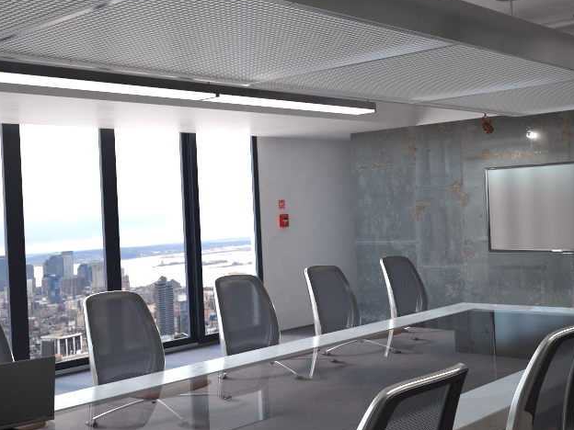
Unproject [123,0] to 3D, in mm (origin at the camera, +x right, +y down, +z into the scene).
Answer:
(-543, -714, 2701)

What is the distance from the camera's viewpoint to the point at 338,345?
498 centimetres

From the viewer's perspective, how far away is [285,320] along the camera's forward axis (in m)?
10.8

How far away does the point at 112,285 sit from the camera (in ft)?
29.2

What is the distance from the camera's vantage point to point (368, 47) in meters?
3.70

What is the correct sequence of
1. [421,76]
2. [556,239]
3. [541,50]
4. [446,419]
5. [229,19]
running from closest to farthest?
1. [446,419]
2. [229,19]
3. [541,50]
4. [421,76]
5. [556,239]

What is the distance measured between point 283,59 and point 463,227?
6.08 m

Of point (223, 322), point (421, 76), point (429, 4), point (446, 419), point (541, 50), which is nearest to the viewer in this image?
point (446, 419)

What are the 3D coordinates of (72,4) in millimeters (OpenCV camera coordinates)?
(-718, -705, 2715)

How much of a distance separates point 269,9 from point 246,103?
3555 millimetres

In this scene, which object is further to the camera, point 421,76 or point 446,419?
point 421,76

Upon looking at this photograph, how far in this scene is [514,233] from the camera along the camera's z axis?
898cm

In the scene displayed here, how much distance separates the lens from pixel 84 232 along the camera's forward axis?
8.66 m

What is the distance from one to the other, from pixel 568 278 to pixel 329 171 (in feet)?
13.1

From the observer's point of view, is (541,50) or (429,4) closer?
(429,4)

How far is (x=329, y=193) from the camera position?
457 inches

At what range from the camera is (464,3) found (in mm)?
3634

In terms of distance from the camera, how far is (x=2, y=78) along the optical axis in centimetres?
483

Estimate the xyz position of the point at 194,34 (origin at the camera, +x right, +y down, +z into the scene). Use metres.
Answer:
(-0.37, -0.73, 3.26)

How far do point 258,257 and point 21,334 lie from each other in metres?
3.40

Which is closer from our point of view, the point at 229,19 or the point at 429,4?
the point at 229,19

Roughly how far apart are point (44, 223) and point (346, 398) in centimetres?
548

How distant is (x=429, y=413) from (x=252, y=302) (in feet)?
10.8
